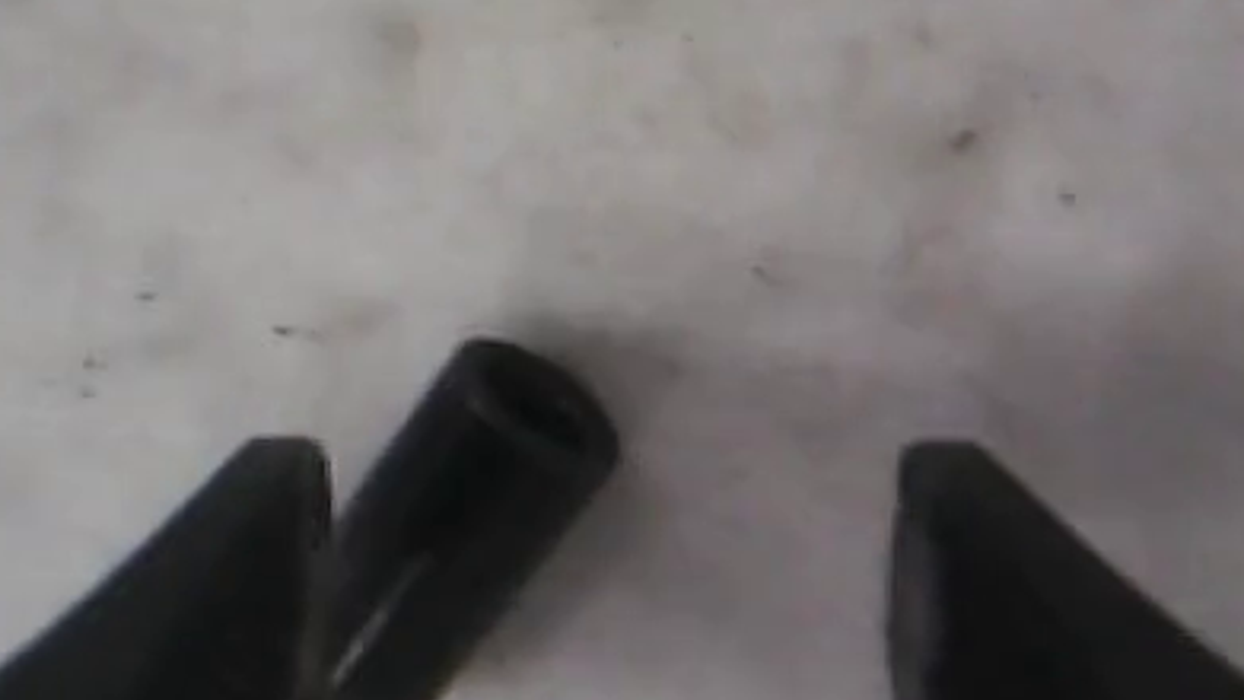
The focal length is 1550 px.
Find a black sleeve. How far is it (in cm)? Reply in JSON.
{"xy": [466, 529], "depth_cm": 13.6}
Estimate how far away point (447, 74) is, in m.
0.147
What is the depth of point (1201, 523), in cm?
13.4
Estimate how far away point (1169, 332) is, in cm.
13.3
